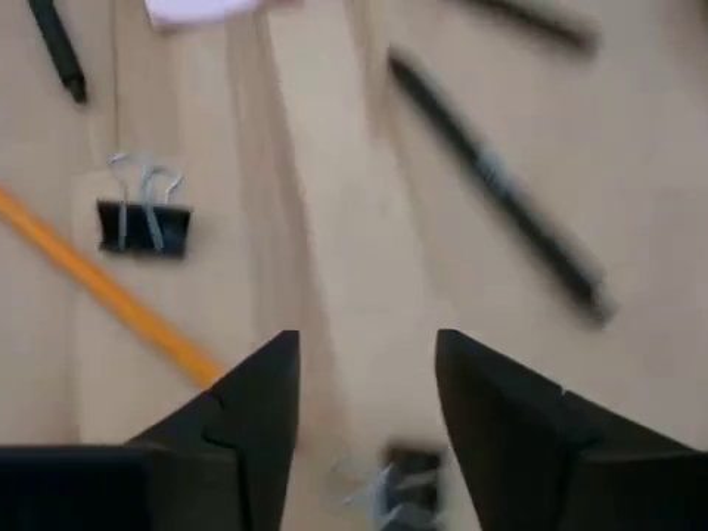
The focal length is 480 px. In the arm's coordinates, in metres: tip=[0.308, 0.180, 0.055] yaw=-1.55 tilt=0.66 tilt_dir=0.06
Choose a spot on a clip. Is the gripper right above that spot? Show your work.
Clip: pixel (385, 487)
Spot straight below the gripper: (356, 372)
Gap right in the image ≈ 0.009 m
Gap up in the image ≈ -0.038 m
Image right, in the arm's axes = (cos(yaw), sin(yaw)) = (cos(-1.55), sin(-1.55)) = (0.021, -1.000)
Image up, in the arm's axes = (-sin(yaw), cos(yaw)) = (1.000, 0.021)
Move = gap right · image right + gap up · image up = 0.009 · (0.021, -1.000) + (-0.038) · (1.000, 0.021) = (-0.038, -0.010) m
Target = tip + move = (0.308, 0.180) + (-0.038, -0.010) = (0.270, 0.170) m
Length of the move = √((-0.038)² + (-0.010)²) = 0.039 m
Lined up (within 0.02 m)? 0.039 ≥ 0.02, so no
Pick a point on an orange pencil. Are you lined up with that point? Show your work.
Orange pencil: pixel (83, 266)
Spot straight below the gripper: (356, 372)
Gap right in the image ≈ -0.102 m
Gap up in the image ≈ 0.039 m
Image right, in the arm's axes = (cos(yaw), sin(yaw)) = (cos(-1.55), sin(-1.55)) = (0.021, -1.000)
Image up, in the arm's axes = (-sin(yaw), cos(yaw)) = (1.000, 0.021)
Move = gap right · image right + gap up · image up = -0.102 · (0.021, -1.000) + 0.039 · (1.000, 0.021) = (0.037, 0.103) m
Target = tip + move = (0.308, 0.180) + (0.037, 0.103) = (0.345, 0.283) m
Length of the move = √(0.037² + 0.103²) = 0.109 m
Lined up (within 0.02 m)? 0.109 ≥ 0.02, so no
